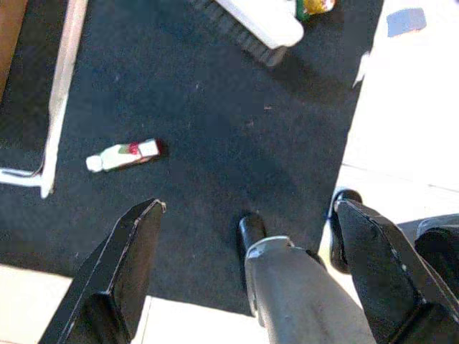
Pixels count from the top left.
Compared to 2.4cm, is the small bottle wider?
yes
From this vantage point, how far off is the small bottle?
Maybe 61.7cm.
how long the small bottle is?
close to 16.2cm
